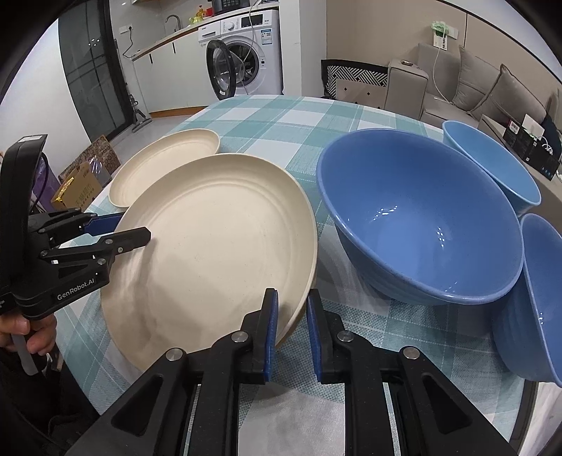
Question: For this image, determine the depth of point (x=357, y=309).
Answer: 162 millimeters

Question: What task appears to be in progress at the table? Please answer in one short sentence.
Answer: A black gripper is grasping a cream-coloured dish by its rim and holding it tilted over the table.

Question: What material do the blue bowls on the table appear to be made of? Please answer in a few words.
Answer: Smooth, glossy plastic or ceramic

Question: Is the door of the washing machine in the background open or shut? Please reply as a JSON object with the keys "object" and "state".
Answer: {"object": "washing machine door", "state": "open"}

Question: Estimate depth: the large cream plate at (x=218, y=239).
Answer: 173 millimeters

